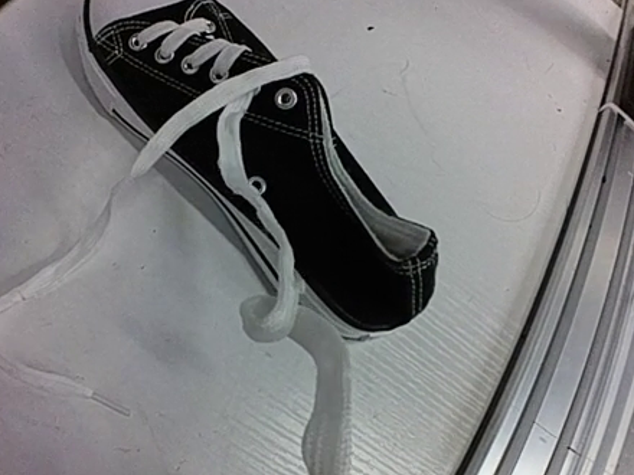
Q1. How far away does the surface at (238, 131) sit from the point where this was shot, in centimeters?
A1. 20.4

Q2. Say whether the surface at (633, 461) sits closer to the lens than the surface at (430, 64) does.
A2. yep

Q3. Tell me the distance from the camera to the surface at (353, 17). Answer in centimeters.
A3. 32.4

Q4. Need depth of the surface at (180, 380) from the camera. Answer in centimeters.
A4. 20.2

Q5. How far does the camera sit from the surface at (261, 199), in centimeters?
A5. 20.7

